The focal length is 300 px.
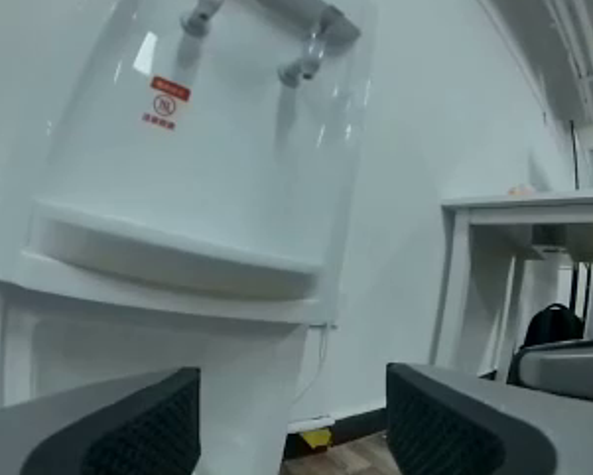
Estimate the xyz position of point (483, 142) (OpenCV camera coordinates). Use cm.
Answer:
(87.8, -43.4, 121.3)

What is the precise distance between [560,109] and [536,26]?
128.9cm

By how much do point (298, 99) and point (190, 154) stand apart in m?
0.140

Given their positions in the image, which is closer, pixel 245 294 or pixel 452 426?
pixel 452 426

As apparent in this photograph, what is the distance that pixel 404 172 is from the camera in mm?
846

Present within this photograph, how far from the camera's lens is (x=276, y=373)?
1.030 feet

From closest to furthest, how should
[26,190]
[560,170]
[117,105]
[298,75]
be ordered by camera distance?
[26,190] → [117,105] → [298,75] → [560,170]

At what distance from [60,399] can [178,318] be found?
0.181 metres

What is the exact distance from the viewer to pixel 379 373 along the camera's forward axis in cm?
79.3

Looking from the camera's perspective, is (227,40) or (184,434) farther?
(227,40)

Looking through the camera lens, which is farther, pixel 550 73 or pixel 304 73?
pixel 550 73

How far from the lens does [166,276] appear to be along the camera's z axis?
198 millimetres

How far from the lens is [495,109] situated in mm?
1340

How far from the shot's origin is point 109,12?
0.172m

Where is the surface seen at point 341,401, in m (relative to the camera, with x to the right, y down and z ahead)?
(0.115, 0.423, 0.716)

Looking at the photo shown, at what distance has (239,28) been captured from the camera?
264 mm

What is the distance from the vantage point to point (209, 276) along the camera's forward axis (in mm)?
209

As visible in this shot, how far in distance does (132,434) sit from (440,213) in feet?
3.445

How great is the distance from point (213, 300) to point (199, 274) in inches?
1.16

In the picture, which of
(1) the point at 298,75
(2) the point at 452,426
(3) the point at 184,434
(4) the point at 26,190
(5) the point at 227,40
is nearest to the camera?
(2) the point at 452,426

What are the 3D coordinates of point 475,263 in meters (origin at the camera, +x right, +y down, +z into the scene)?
(0.740, 0.114, 1.123)

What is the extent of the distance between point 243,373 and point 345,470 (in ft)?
1.731

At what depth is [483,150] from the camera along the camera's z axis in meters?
1.205
